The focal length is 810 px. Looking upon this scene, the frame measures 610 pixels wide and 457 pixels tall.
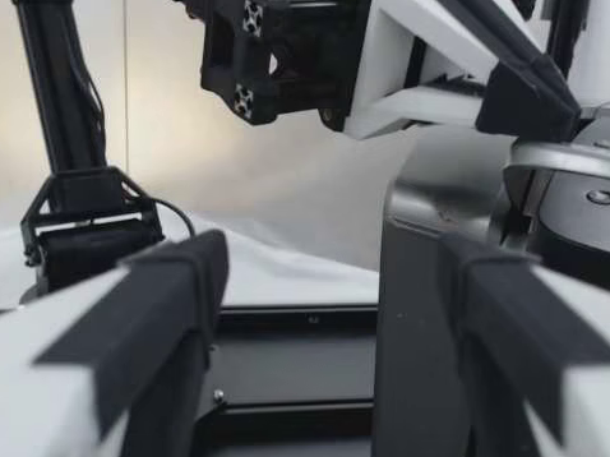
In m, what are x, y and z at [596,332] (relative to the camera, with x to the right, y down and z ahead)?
(0.028, 0.010, 0.076)

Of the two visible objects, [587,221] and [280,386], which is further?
[280,386]

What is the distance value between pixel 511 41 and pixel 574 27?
0.49m

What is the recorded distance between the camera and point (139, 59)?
95.3cm

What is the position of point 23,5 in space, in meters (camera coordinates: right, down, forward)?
(-0.182, -0.145, 0.537)

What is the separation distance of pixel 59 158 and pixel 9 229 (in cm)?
42.6

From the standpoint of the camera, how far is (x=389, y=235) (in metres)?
0.38

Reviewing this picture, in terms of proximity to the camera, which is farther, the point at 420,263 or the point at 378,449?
the point at 378,449

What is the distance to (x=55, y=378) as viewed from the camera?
0.07 meters

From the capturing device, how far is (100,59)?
96.2 cm

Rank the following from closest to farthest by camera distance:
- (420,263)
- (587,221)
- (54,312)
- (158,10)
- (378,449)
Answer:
1. (54,312)
2. (587,221)
3. (420,263)
4. (378,449)
5. (158,10)

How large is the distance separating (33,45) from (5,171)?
440mm

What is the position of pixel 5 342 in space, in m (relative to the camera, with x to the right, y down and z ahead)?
(-0.028, 0.011, 0.076)

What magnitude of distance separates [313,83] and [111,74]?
2.309ft

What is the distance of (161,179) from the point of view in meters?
1.01

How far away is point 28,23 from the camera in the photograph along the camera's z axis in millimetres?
542

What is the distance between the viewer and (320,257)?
3.271 ft

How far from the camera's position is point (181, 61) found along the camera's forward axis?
0.94m

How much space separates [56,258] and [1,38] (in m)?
0.42

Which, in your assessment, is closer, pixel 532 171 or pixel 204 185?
pixel 532 171

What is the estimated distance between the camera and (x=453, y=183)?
1.220 feet

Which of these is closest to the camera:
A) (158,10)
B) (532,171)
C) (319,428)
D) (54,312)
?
(54,312)

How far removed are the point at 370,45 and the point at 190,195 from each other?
2.413 ft
